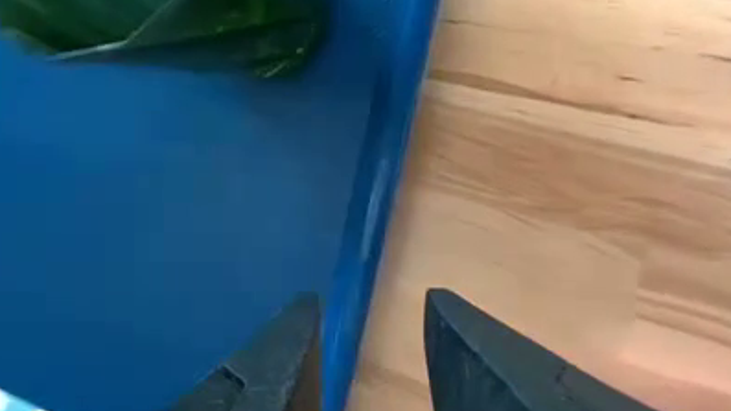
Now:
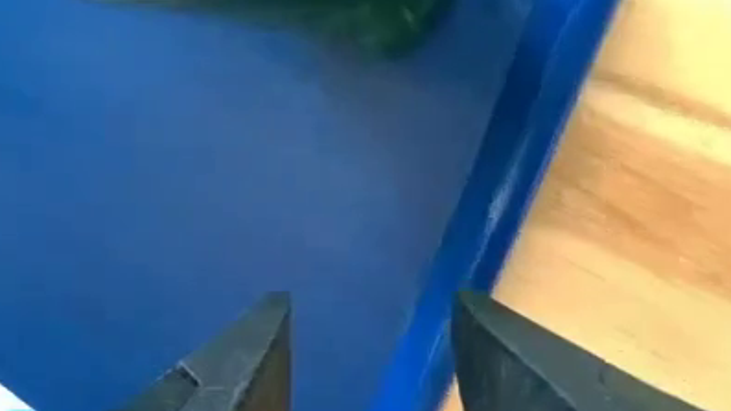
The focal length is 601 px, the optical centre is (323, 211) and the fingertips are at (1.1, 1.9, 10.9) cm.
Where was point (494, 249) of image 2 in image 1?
[380, 221]
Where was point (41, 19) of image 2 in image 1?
[18, 90]
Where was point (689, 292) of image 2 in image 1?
[527, 222]
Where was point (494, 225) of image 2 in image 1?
[376, 205]
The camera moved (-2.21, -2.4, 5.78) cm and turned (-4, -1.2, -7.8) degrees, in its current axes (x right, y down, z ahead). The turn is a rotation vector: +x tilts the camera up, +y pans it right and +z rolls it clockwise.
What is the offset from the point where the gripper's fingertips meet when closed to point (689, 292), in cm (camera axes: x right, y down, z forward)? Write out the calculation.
Same point in image 1: (527, 222)
Lens distortion: small
Without the rotation = (527, 222) rotated by (4, 1.2, 7.8) degrees = (540, 209)
Shift in x = 540 - 689 = -149 px
Pixels from centre = 540 - 323 = 217 px
Depth = (focal length × move right - pixels from centre × move ahead) / shift = (601 × (-2.21) - 217 × 5.78) / (-149) = (-1328.21 - 1254.26) / (-149) = -2582.47 / (-149) = 17.3 cm
Right of the camera ≈ 10.7 cm
Down from the camera ≈ 2.4 cm
From the fingertips = (right, down, depth) - fingertips = (10.7, 2.4, 17.3) - (1.1, 1.9, 10.9) = (9.6, 0.5, 6.4) cm
Between the fingers? no
